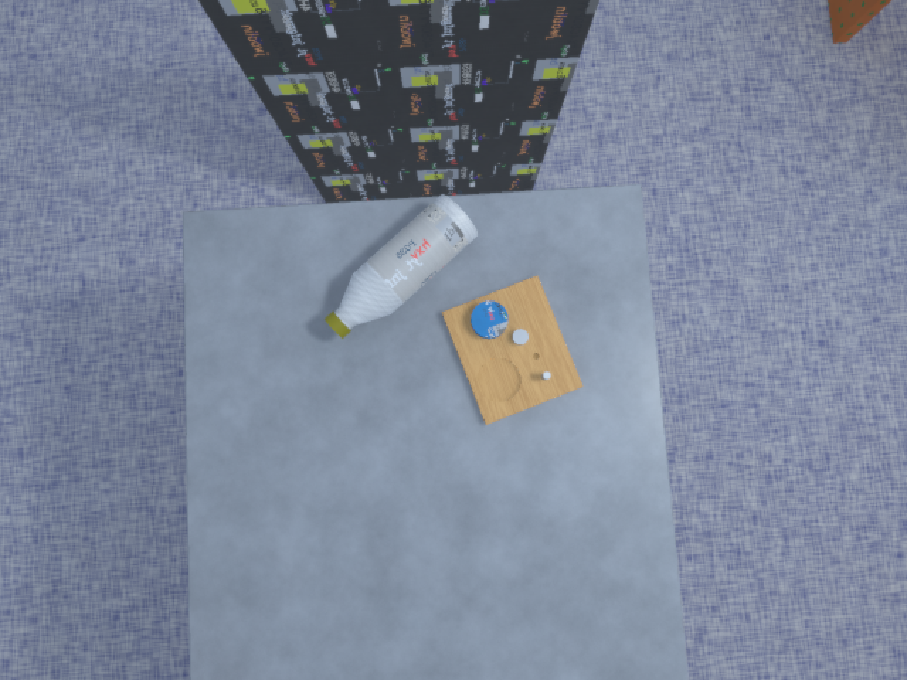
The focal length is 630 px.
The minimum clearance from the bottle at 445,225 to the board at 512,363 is 1.5 inches.
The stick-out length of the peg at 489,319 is 0.5 inches.
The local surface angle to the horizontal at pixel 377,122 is 90 degrees.
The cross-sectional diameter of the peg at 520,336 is 0.7 inches.
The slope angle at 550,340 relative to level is 0 degrees.
